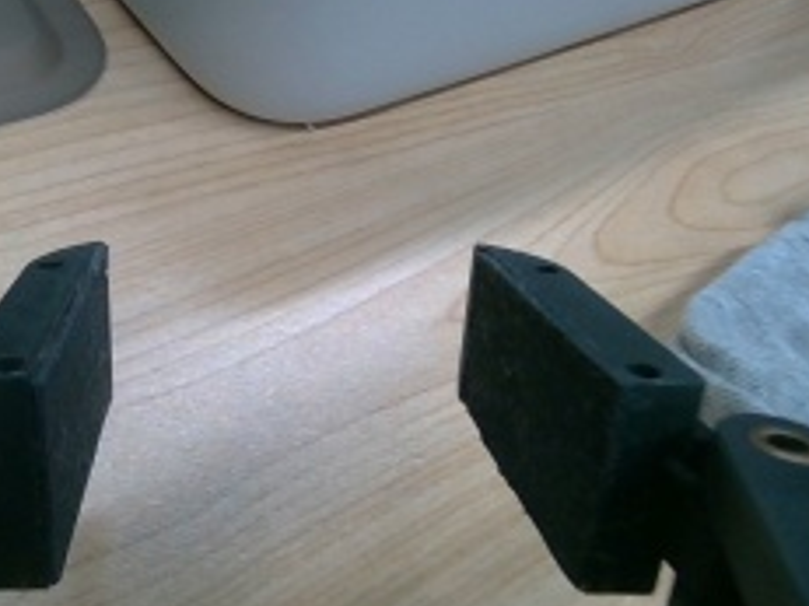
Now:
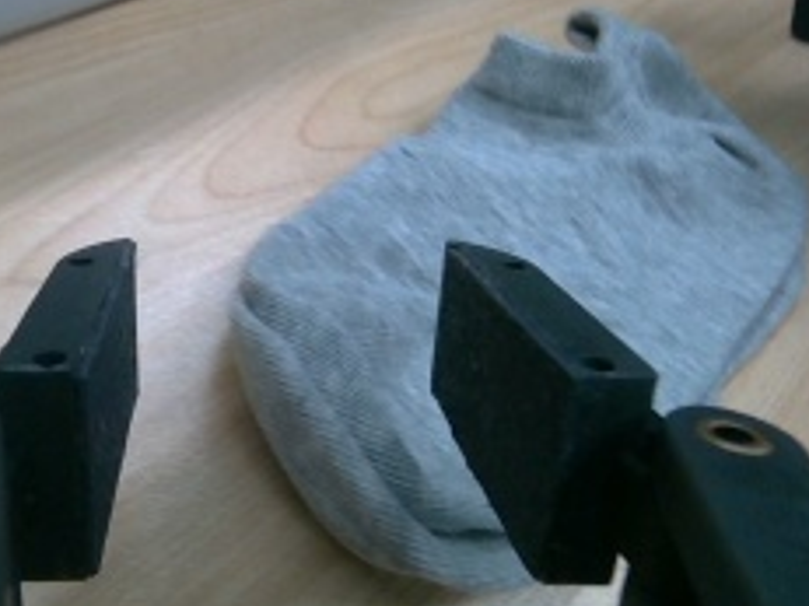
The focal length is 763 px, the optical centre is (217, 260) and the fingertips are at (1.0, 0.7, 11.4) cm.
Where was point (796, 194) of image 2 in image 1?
out of view
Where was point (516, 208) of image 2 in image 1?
out of view
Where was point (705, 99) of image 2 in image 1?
out of view
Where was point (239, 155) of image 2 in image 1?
[621, 226]
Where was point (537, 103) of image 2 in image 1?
out of view
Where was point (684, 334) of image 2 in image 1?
out of view
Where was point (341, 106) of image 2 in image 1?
[702, 189]
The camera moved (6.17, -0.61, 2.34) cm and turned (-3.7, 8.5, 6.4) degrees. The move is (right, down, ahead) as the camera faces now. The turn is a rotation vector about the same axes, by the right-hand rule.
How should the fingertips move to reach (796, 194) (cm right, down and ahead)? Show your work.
Match in image 1: out of view, so can't triangulate
Estimated depth ≈ 18.9 cm
Right of the camera ≈ 14.5 cm
Down from the camera ≈ -1.6 cm
From the fingertips = (right, down, depth) - fingertips = (14.5, -1.6, 18.9) - (1.0, 0.7, 11.4) = (13.5, -2.3, 7.5) cm
Would the fingertips close on that exact spot? no
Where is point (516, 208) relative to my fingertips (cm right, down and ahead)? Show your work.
Match in image 1: out of view, so can't triangulate
Estimated depth ≈ 16.1 cm
Right of the camera = (x - centre x) × depth / focal length = (516 - 217) × 16.1 / 763 = 6.3 cm
Down from the camera = (y - centre y) × depth / focal length = (208 - 260) × 16.1 / 763 = -1.1 cm
From the fingertips = (right, down, depth) - fingertips = (6.3, -1.1, 16.1) - (1.0, 0.7, 11.4) = (5.3, -1.8, 4.7) cm
Would the fingertips close on that exact spot? no
